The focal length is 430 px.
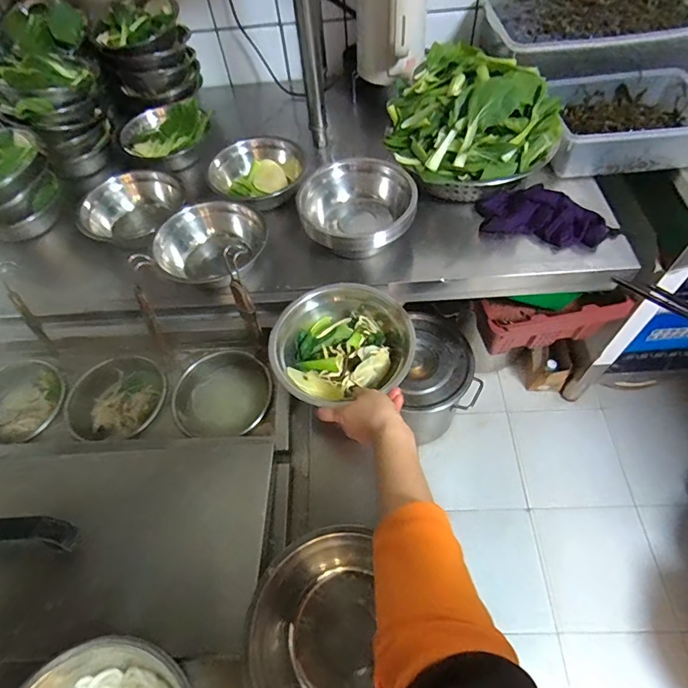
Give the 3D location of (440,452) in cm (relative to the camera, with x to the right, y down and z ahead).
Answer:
(29.1, 32.6, 130.8)

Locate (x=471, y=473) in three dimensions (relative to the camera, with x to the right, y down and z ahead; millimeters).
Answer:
(376, 381, 1283)

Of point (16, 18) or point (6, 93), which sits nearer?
point (6, 93)

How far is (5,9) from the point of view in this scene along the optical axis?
0.91 metres

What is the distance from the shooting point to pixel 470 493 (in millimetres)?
1252

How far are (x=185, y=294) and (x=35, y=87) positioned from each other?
1.499 ft

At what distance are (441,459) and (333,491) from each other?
30.61 inches

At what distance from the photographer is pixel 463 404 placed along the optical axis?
113.7 centimetres

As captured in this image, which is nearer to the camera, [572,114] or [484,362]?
[572,114]

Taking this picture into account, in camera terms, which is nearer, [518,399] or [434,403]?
[434,403]

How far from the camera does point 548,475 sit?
4.243ft

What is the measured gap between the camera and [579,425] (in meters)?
1.34

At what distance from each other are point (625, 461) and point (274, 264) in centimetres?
117.4

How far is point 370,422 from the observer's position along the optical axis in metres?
0.45

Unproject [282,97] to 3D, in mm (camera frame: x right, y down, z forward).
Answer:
(-156, -622, 1099)

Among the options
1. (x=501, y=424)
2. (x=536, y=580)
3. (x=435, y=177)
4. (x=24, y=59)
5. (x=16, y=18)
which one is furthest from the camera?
(x=501, y=424)

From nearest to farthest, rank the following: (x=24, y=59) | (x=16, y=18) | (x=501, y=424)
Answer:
1. (x=24, y=59)
2. (x=16, y=18)
3. (x=501, y=424)

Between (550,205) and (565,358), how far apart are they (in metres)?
0.69

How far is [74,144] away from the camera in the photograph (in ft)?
2.91

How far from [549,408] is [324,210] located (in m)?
1.02

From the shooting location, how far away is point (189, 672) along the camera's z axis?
44.2cm

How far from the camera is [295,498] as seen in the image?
0.57 metres

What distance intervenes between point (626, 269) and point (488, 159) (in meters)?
0.28
